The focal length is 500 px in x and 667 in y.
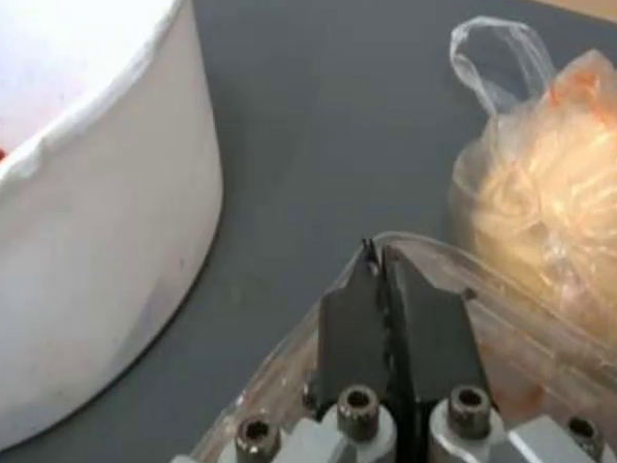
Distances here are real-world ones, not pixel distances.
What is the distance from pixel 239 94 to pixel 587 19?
215 millimetres

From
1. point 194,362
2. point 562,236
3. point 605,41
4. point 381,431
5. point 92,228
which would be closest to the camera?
point 381,431

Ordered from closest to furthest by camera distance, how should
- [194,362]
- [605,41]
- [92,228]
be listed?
[92,228] < [194,362] < [605,41]

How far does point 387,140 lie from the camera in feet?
0.886

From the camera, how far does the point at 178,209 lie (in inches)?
8.40

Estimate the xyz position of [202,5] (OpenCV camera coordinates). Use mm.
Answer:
(-88, -141, 435)

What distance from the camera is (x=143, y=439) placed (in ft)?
0.645

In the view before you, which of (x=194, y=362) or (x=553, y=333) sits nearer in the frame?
(x=553, y=333)

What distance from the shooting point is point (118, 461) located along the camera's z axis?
19.4 cm

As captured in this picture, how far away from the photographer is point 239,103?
329 mm

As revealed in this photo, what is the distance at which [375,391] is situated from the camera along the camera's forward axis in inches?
3.77

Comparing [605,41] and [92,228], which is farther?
[605,41]

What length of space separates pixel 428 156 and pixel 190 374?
5.47 inches

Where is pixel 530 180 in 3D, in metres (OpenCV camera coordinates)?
(0.072, -0.013, 0.161)

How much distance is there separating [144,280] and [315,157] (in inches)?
4.34

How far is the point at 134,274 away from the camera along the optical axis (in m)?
0.200

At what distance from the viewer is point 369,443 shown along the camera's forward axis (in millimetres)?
86

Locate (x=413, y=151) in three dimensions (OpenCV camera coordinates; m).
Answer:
(0.054, -0.031, 0.259)

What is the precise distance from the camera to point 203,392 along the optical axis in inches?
7.98

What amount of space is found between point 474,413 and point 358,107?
0.731 feet

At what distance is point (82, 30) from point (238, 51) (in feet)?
0.332

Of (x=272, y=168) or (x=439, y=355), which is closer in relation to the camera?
(x=439, y=355)

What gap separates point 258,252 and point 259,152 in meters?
0.065
